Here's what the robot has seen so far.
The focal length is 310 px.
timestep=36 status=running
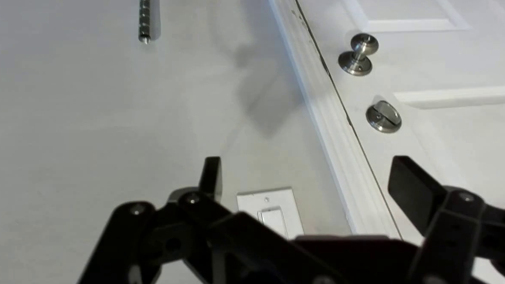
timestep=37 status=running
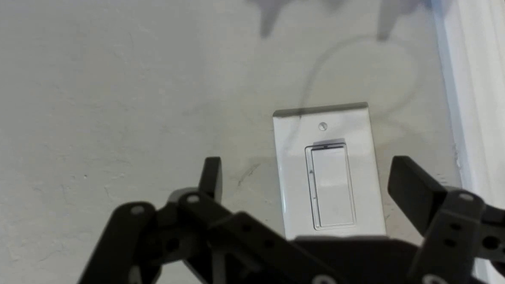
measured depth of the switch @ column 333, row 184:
0.248 m.
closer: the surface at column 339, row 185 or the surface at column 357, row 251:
The surface at column 357, row 251.
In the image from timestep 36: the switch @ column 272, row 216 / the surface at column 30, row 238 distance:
0.298 m.
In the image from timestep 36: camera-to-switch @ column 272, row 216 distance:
0.410 m.
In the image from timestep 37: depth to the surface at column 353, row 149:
0.250 m.
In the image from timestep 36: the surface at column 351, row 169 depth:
0.461 m.
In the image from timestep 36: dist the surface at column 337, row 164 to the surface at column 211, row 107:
0.217 m.
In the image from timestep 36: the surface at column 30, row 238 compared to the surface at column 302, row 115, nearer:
The surface at column 30, row 238.
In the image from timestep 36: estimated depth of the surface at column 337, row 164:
0.460 m.
